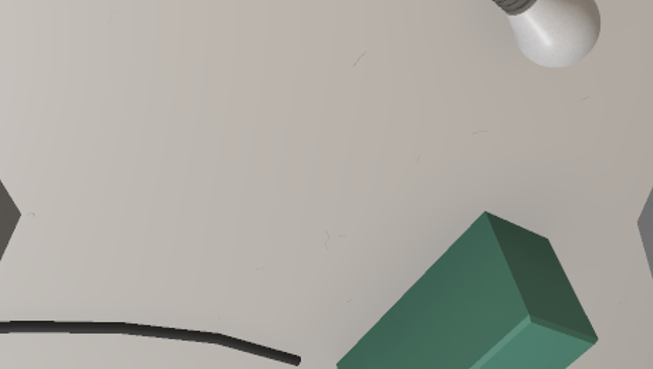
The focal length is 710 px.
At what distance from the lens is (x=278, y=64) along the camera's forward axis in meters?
0.21

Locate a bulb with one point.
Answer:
[540,9]

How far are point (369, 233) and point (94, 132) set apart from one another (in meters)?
0.10

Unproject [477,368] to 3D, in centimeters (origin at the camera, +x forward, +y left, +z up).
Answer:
(23.8, -5.1, -6.1)

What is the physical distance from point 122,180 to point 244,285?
65 mm

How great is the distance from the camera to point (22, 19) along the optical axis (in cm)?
19.1

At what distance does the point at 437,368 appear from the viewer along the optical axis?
253 millimetres

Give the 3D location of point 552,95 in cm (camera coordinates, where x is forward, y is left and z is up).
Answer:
(22.9, -7.6, 3.0)

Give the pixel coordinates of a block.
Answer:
(460, 349)

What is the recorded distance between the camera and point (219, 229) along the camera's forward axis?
251mm

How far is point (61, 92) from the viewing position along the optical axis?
8.17 inches

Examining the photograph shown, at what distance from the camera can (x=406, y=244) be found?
0.27 metres

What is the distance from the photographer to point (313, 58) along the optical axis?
0.21 m

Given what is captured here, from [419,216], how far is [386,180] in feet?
0.08

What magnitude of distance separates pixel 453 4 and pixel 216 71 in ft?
0.24

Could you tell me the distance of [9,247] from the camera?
0.801 feet
